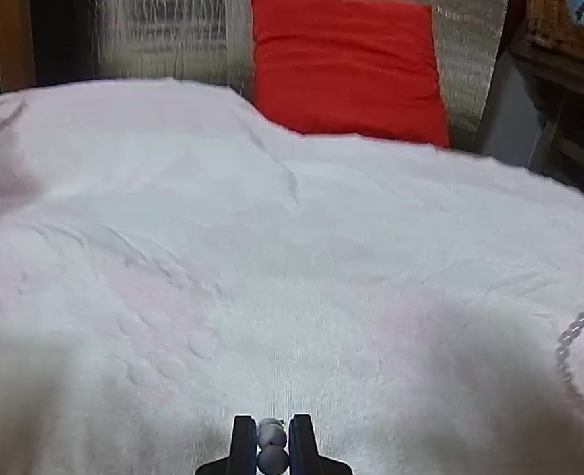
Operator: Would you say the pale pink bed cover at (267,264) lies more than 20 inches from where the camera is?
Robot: Nope
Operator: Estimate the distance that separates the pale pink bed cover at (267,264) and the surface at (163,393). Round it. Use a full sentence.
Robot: The vector from the pale pink bed cover at (267,264) to the surface at (163,393) has a length of 5 inches.
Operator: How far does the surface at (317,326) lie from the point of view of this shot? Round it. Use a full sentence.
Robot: The camera is separated from the surface at (317,326) by 10 inches.
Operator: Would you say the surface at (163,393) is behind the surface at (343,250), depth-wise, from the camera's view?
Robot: Nope
